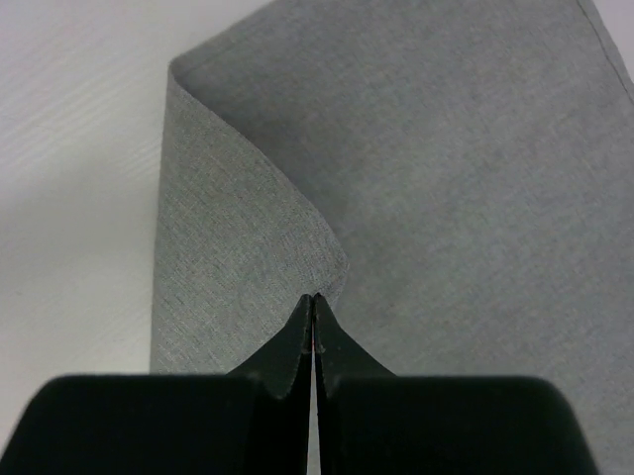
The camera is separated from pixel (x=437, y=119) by 0.272 metres.
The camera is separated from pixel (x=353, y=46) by 0.260 metres.
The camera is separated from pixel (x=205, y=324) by 0.254 metres.
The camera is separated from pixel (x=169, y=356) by 0.255 metres.
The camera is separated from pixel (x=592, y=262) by 0.297 metres.
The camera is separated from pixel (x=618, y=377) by 0.309 metres.
